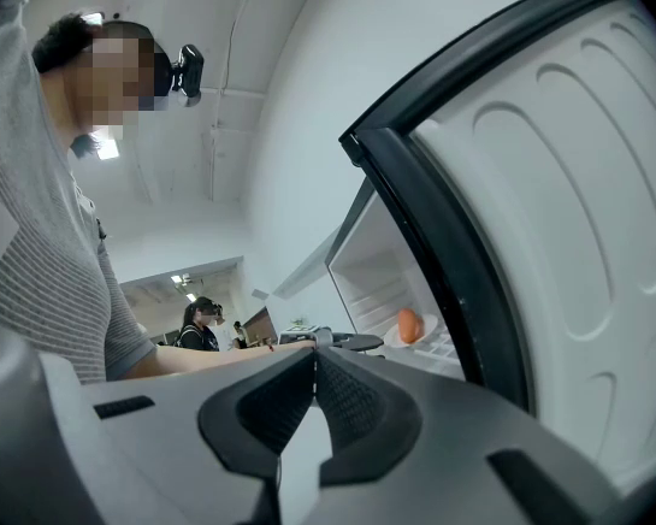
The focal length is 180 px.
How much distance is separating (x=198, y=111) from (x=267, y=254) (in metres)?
1.78

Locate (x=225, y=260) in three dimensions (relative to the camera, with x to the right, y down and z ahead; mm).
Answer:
(-1379, -24, 2234)

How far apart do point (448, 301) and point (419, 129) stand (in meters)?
0.10

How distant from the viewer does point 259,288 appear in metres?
2.27

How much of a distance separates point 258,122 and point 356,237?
2.11 metres

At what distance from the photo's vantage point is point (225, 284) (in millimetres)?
4133

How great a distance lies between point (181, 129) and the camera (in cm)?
132.8

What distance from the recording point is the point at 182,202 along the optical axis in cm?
209.6

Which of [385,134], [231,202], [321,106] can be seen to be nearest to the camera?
[385,134]

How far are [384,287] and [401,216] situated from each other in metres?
0.43

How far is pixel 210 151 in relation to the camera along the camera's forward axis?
1671 mm

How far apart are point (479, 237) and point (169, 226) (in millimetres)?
2901

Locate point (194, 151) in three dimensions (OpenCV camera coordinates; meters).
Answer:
(-1.586, -1.361, 1.657)

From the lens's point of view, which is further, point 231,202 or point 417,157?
point 231,202

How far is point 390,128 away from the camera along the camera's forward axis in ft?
0.32

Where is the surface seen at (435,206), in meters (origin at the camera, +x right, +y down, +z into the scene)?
(0.059, -0.031, 0.092)

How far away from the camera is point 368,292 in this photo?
498mm

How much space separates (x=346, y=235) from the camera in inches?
12.48

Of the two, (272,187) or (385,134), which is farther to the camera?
(272,187)

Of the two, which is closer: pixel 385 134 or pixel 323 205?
pixel 385 134

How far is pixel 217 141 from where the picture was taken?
1.57 metres

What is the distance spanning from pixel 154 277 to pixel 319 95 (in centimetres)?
256.5

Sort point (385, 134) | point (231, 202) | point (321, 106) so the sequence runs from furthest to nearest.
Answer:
point (231, 202), point (321, 106), point (385, 134)
